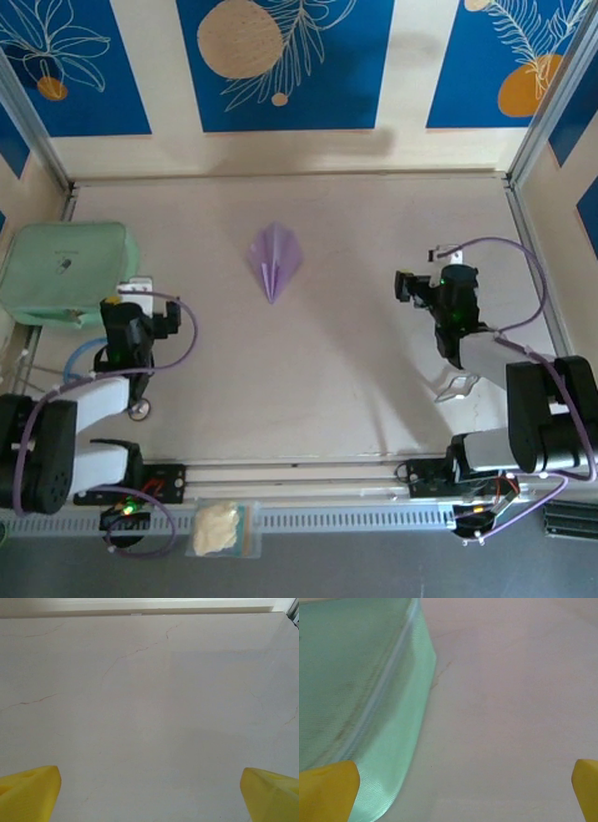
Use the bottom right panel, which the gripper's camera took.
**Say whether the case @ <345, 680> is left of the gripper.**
yep

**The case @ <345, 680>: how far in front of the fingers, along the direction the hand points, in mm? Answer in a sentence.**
Along the tool axis, the case @ <345, 680> sits beyond the tool tip by 65 millimetres.

